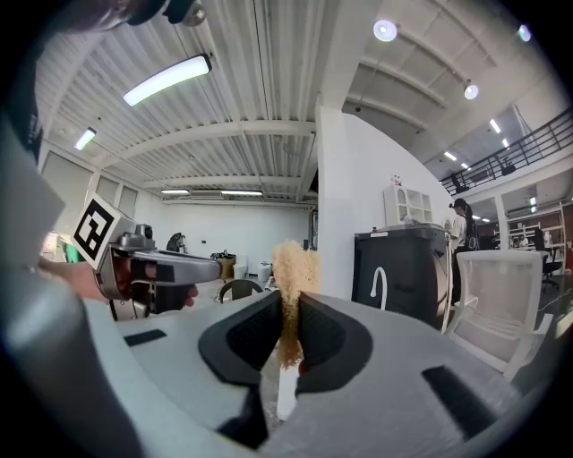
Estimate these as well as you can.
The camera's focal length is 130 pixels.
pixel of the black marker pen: no black marker pen in this image
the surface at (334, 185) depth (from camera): 3.4 feet
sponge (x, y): (293, 267)
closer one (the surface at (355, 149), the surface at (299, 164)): the surface at (355, 149)
